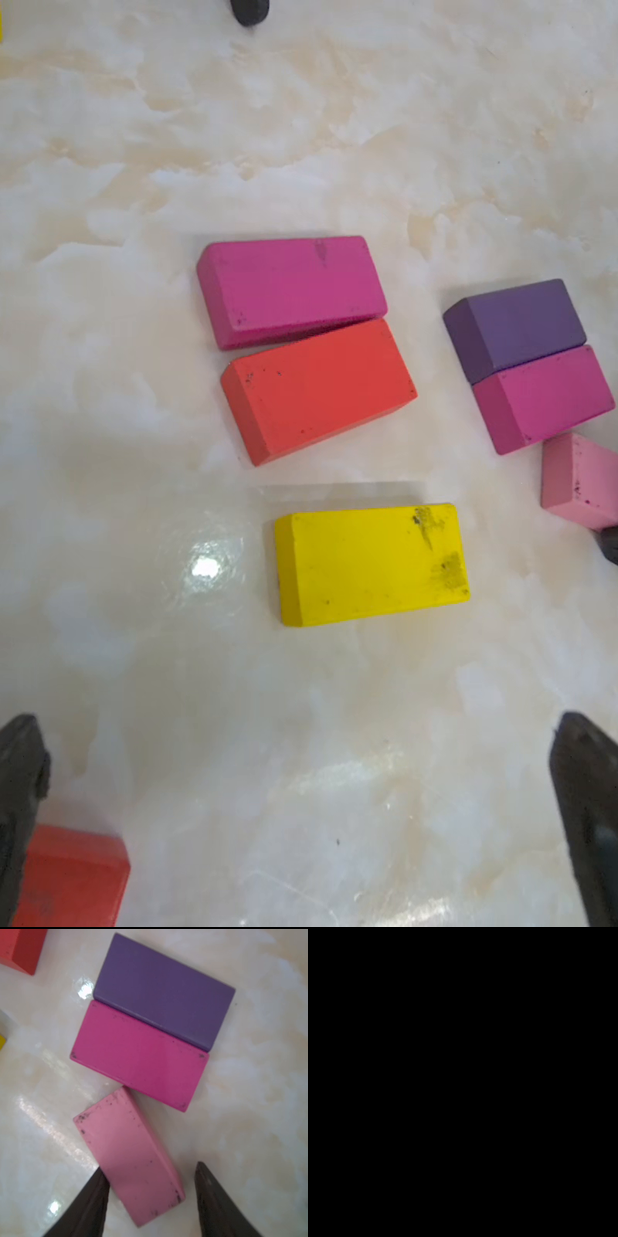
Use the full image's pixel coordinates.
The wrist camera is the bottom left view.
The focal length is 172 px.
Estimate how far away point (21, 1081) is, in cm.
9.6
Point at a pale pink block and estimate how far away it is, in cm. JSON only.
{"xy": [127, 1150], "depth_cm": 8.2}
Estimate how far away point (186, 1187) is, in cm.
9.8
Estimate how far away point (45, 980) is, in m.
0.093
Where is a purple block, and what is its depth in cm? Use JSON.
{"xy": [164, 990], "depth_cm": 7.9}
